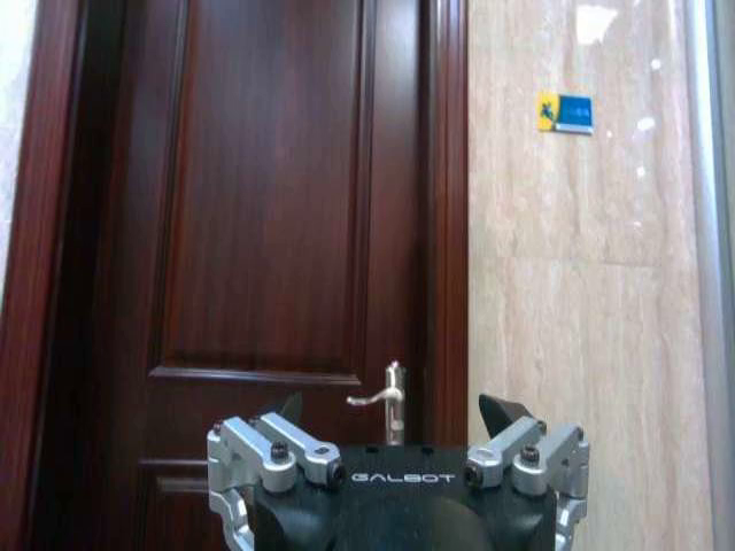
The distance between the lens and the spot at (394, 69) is 0.849 m.
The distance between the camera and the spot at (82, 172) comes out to 0.695 m.
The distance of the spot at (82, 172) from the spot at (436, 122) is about 0.673 m.
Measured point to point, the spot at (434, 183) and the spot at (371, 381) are 0.326 m apart.
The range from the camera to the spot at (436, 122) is 0.745 m.
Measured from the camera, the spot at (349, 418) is 0.763 m away.
